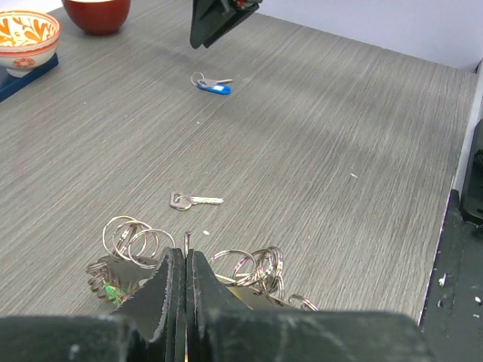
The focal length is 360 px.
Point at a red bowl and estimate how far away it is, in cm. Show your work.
Location: (95, 6)
Opposite edges: (67, 14), (128, 14)
Size in pixels = 128 − 67 = 61 px
Real size ≈ 9.3 cm
Distance from the camera = focal length × real size ÷ size in pixels = 360 × 9.3 ÷ 61 = 54.9 cm
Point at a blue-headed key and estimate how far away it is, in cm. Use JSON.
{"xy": [211, 84], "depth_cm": 50.0}
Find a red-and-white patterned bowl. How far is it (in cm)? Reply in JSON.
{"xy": [14, 37], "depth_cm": 50.5}
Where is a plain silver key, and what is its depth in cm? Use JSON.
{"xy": [195, 201], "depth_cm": 35.7}
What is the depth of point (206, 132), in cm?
43.2
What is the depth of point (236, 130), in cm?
43.5
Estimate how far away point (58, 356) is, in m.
0.032
